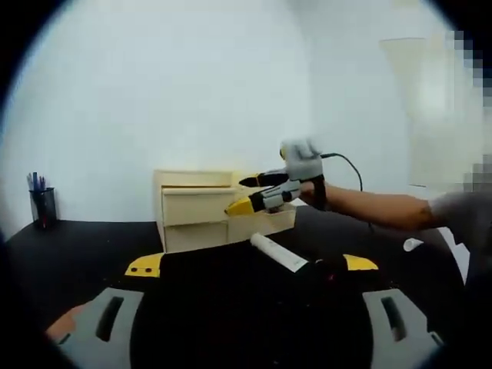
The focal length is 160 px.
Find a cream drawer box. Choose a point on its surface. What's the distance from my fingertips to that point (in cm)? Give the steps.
Where the fingertips would meet: at (245, 247), depth ~ 12.4 cm
Cream drawer box: at (192, 200), depth ~ 25.5 cm
Forward = object depth - fingertip depth = 25.5 - 12.4 = 13.1 cm
Right of the fingertips ~ -8.9 cm
Down from the fingertips ~ -2.5 cm
Distance = sqrt(forward**2 + right**2 + down**2) = sqrt(13.1**2 + (-8.9)**2 + (-2.5)**2) = 16.0 cm
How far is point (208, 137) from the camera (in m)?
0.49
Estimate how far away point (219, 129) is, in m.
0.50
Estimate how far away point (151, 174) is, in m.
0.39
